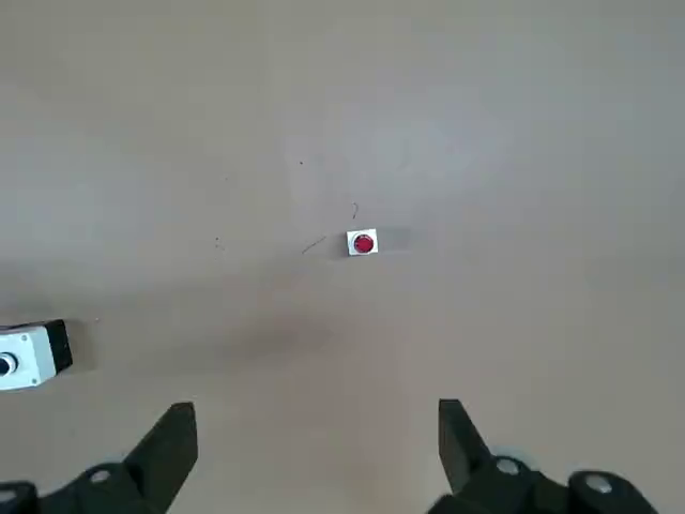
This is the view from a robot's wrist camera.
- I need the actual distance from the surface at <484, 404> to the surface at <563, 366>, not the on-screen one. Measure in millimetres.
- 126 mm
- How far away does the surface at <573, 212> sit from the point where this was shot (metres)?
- 0.567 m
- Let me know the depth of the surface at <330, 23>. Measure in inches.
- 21.1 in
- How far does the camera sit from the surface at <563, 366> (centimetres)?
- 59.4 cm
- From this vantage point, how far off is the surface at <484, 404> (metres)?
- 0.602 m
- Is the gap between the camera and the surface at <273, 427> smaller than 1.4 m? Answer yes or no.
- yes
